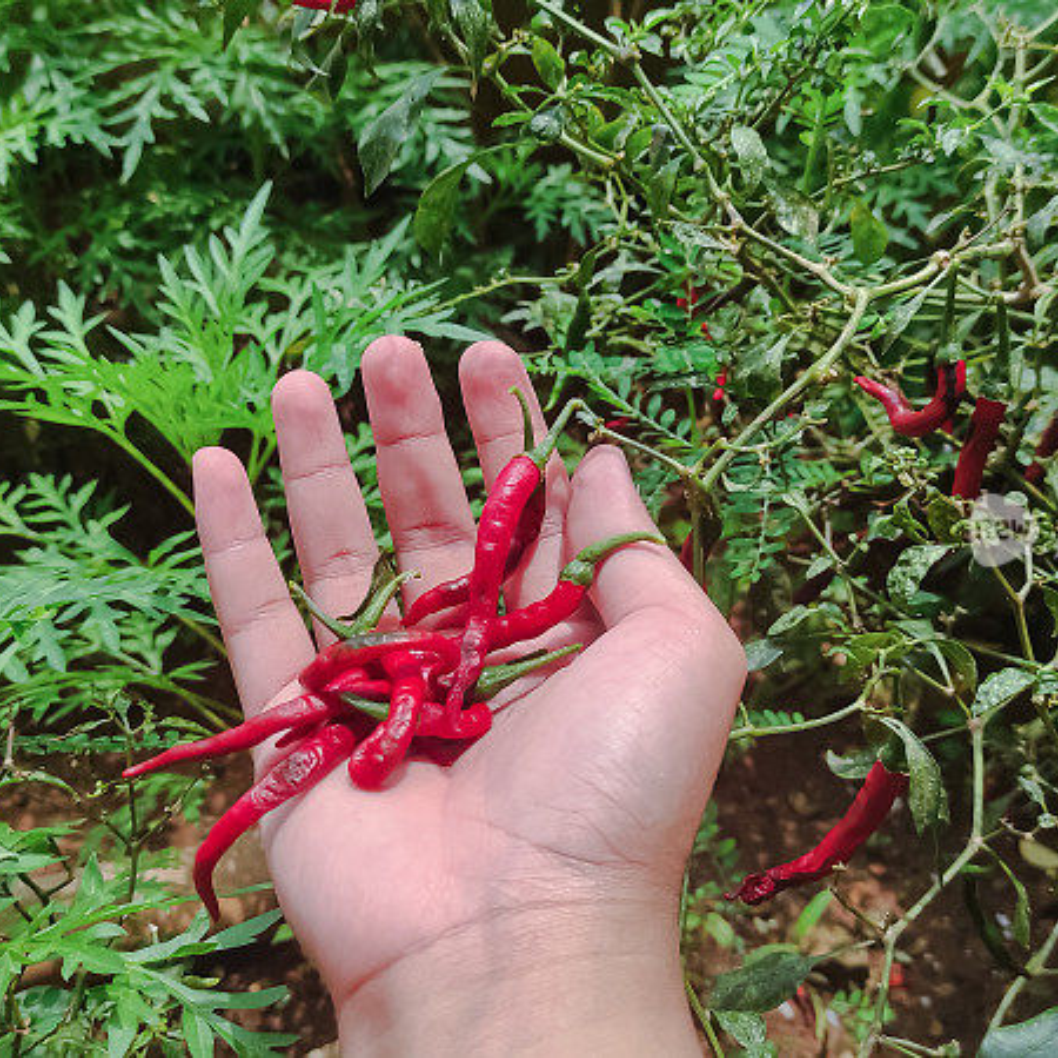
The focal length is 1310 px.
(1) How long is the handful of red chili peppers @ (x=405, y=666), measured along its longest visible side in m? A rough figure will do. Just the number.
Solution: 0.15
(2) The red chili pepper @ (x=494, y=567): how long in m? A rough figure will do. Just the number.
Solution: 0.09
